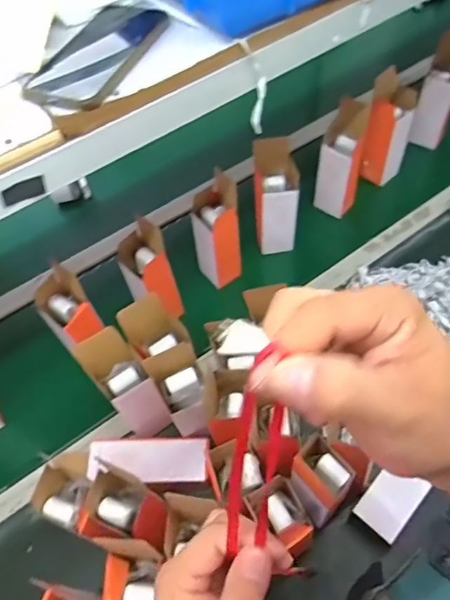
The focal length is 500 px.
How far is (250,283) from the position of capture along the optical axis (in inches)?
42.79

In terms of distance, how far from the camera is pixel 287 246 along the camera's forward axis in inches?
40.03

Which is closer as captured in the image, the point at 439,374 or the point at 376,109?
the point at 439,374

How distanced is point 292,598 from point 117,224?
33.12 inches

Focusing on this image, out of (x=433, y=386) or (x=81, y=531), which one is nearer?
(x=433, y=386)

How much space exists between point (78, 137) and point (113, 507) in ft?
1.448

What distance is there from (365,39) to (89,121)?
1.436m

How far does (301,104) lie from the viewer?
1.812 meters

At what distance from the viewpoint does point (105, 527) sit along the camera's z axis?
62.4cm

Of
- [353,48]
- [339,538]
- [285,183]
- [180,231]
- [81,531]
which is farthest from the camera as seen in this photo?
[353,48]

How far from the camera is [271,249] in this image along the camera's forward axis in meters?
1.002

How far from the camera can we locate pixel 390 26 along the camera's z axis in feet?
4.935

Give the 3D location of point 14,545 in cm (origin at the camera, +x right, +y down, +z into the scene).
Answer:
(-31.1, 36.3, 77.0)

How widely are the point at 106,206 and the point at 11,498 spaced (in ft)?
2.111

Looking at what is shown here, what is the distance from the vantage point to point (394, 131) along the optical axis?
3.232ft

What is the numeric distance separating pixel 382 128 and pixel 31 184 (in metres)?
0.766

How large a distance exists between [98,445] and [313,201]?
63.5cm

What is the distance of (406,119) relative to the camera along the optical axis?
0.995 metres

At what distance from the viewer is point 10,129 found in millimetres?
428

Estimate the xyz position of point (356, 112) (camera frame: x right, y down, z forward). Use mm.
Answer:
(240, -343, 891)

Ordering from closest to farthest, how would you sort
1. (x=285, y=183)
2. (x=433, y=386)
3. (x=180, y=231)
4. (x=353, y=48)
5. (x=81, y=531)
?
(x=433, y=386) → (x=81, y=531) → (x=285, y=183) → (x=180, y=231) → (x=353, y=48)

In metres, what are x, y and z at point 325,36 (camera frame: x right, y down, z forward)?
(0.112, -0.292, 0.537)
